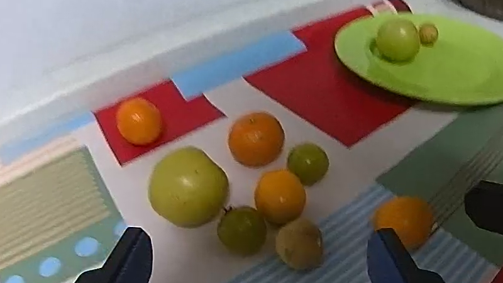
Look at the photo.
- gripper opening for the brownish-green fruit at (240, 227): 1.1 in
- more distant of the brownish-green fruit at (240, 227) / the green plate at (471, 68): the green plate
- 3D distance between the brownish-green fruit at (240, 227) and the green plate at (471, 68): 12.4 in
